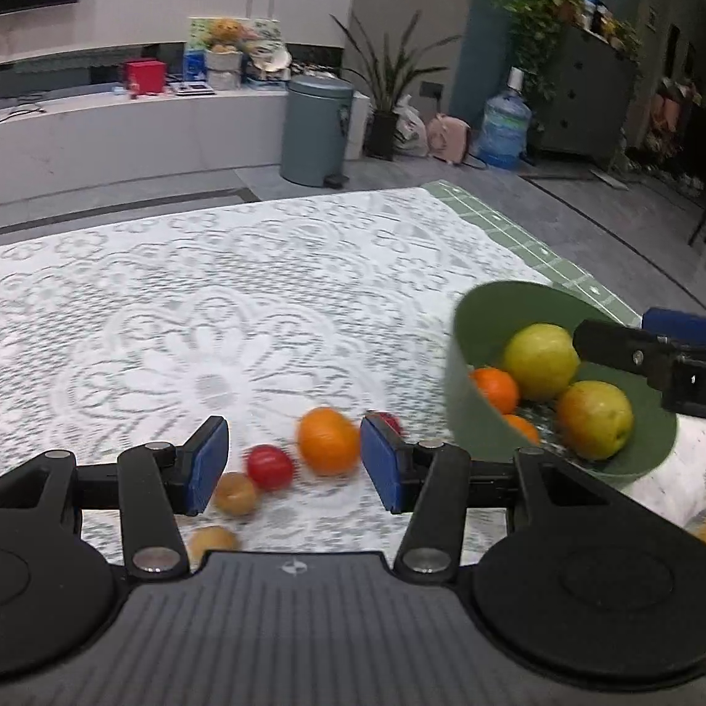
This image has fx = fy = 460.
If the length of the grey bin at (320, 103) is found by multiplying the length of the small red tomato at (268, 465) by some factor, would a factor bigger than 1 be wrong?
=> no
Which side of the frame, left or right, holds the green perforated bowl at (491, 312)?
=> right
